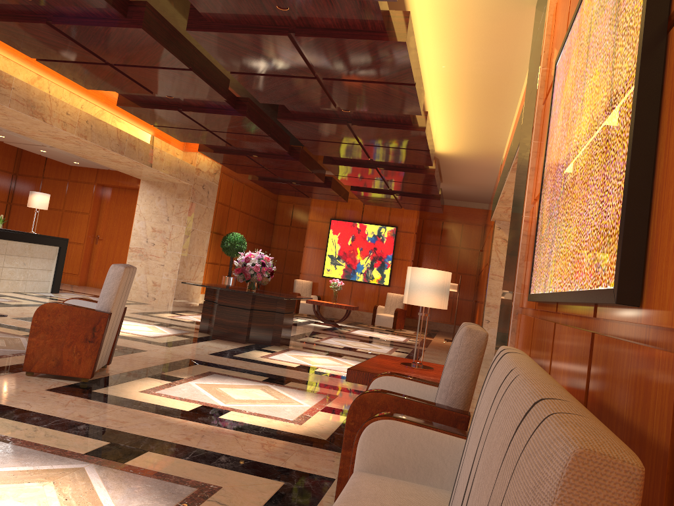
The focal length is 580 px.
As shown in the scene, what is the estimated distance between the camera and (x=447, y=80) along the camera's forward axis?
8.44 m

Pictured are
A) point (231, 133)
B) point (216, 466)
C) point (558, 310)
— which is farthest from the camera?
point (231, 133)

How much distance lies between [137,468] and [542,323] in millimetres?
2233

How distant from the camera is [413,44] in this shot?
569cm

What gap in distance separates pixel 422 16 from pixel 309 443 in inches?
191

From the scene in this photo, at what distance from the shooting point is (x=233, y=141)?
413 inches

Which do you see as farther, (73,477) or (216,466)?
(216,466)

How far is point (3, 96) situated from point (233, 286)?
4.25m

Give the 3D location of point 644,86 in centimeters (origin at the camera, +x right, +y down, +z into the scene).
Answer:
(79, -37, 150)

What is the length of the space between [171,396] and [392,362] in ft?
5.80

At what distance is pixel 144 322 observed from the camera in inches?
363

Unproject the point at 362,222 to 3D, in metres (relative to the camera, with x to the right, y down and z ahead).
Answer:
(0.76, -0.21, 17.03)

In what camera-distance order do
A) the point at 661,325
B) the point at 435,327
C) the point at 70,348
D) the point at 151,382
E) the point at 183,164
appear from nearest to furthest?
the point at 661,325, the point at 70,348, the point at 151,382, the point at 183,164, the point at 435,327

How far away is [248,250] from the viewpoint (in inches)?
702

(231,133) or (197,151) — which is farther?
(197,151)

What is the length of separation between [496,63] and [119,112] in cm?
683

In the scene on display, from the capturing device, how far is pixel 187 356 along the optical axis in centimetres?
662

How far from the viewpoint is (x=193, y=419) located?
404cm

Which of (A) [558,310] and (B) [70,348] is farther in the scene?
(B) [70,348]

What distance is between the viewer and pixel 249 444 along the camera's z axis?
3.65 m

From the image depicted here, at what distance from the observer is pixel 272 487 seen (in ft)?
9.76

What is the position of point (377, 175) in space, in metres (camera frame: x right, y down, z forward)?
(0.81, -1.08, 11.69)

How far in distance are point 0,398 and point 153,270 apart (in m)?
9.43
